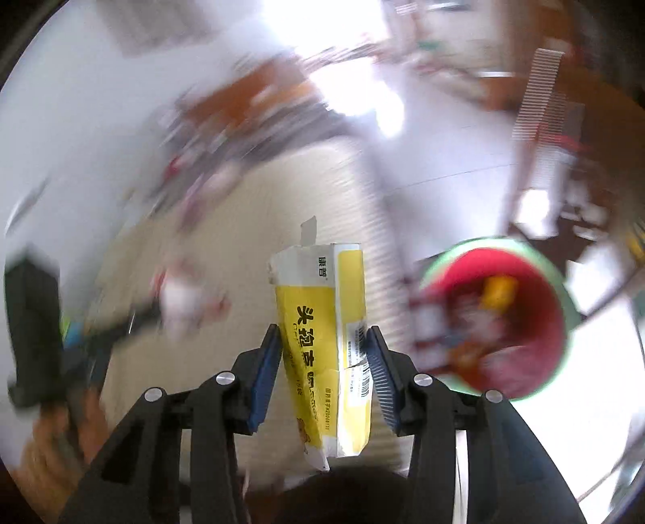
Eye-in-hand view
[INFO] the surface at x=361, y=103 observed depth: 2360 millimeters
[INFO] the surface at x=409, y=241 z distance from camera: 1170 millimeters
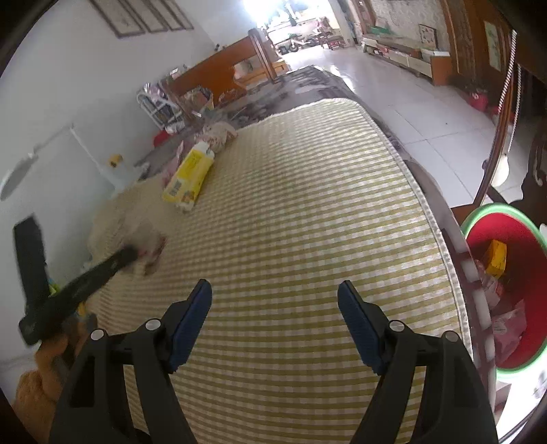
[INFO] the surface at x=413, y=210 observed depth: 168 millimeters
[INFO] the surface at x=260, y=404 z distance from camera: 134 millimeters
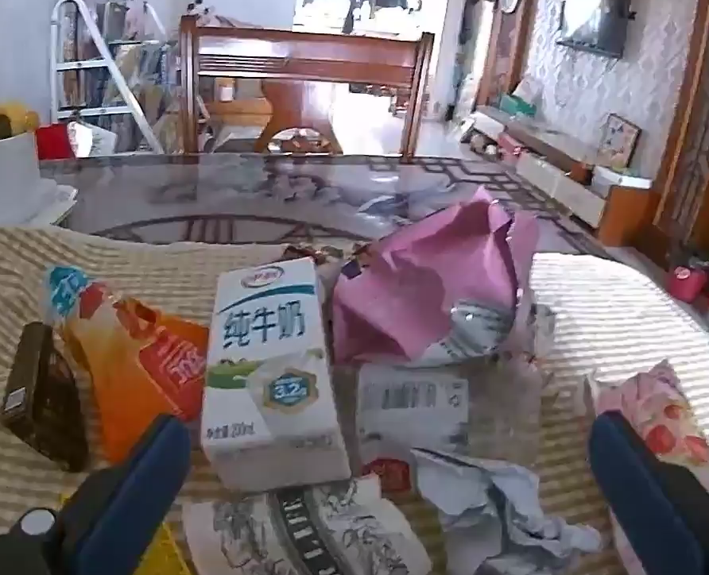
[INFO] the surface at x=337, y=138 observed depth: 801 millimeters
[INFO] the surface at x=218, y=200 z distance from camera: 564 millimeters
